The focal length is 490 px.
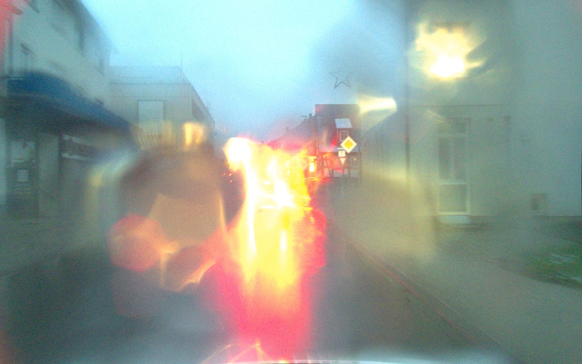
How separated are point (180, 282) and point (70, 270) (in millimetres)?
14804

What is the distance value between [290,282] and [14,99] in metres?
14.9

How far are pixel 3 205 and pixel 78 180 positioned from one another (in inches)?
194

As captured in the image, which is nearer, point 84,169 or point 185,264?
point 185,264

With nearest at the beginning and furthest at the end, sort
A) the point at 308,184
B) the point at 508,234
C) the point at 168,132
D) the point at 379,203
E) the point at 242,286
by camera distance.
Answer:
the point at 242,286 < the point at 508,234 < the point at 379,203 < the point at 308,184 < the point at 168,132

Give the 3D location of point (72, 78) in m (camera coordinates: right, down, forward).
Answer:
(-11.48, -4.92, 25.22)

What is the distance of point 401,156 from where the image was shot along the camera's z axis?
14.0 m

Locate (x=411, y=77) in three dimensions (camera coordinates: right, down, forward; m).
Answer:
(3.31, -2.76, 13.97)

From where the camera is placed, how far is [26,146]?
17440mm

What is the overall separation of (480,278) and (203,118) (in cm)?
6517

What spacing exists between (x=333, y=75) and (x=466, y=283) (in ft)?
58.6

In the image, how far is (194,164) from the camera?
177ft

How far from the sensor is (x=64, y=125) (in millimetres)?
20053

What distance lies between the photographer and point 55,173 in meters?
19.5

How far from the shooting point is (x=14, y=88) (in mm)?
17516

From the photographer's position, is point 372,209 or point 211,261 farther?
point 372,209

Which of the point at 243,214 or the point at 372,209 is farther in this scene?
the point at 372,209

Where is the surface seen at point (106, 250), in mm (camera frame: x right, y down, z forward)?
(-7056, 2545, 18276)

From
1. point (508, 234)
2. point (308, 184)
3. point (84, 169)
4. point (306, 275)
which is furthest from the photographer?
point (308, 184)

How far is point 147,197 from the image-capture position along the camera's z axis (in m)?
18.7

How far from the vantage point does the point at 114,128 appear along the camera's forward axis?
25.8m

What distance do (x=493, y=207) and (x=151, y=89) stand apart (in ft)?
151

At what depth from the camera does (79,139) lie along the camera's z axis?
21497 millimetres
